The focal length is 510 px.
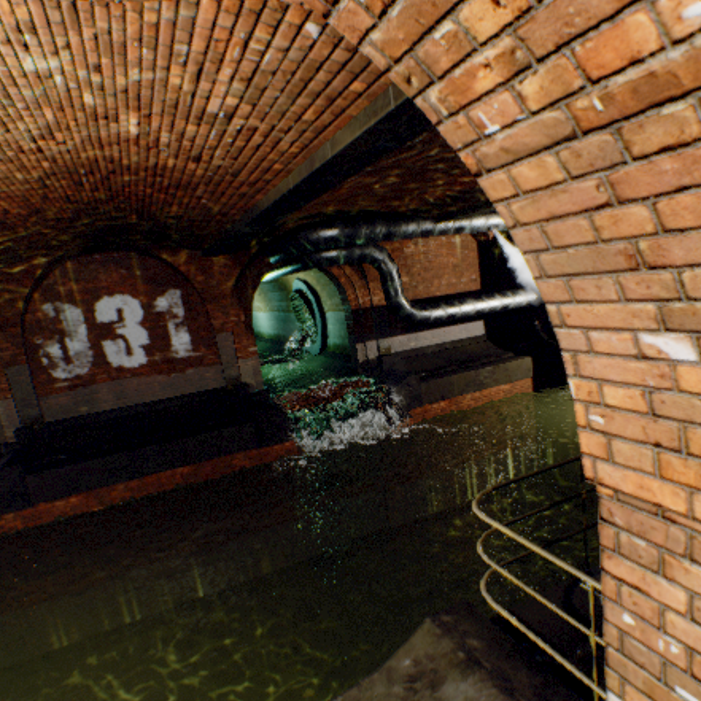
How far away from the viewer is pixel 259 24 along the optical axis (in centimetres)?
303

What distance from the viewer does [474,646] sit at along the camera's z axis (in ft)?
12.4

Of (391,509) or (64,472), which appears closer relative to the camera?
(64,472)

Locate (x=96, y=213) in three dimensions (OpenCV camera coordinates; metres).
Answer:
(-4.01, -2.13, 8.65)

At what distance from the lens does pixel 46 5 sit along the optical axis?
2895 mm

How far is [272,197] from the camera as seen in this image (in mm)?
6699

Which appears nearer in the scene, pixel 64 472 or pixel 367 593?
pixel 64 472

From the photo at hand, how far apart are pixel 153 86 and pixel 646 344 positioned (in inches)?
154

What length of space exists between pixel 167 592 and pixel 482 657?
11.4 m

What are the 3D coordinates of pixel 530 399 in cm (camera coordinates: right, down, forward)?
(615, 172, 1679)

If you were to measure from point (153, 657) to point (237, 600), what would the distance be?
2.24 m

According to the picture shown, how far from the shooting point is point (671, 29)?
756 millimetres

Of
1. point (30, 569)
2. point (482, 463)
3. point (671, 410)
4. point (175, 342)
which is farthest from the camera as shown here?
point (482, 463)

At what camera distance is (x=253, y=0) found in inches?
111

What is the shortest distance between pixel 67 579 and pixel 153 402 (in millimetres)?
4745

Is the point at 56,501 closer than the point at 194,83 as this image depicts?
No

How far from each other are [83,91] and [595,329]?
409cm

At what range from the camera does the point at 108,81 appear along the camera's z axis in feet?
12.6

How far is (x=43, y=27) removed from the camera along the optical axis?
3.10 meters

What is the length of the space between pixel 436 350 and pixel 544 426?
4.62m

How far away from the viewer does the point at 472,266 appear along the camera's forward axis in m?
18.2

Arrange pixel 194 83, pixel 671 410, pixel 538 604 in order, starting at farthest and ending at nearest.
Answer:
1. pixel 538 604
2. pixel 194 83
3. pixel 671 410

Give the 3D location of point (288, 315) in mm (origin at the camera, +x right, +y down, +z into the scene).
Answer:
(-3052, -1665, 26496)
